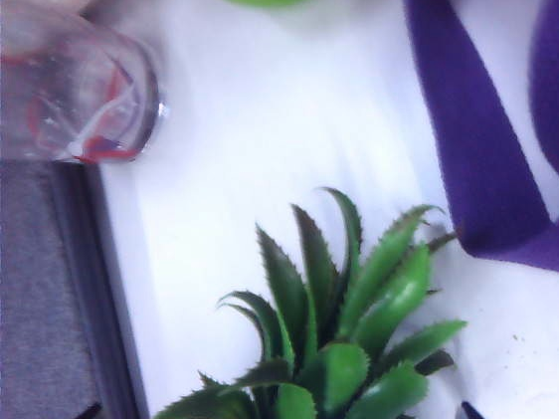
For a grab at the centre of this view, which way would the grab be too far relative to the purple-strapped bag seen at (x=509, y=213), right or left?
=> Left
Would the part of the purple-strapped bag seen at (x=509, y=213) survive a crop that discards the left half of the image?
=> Yes
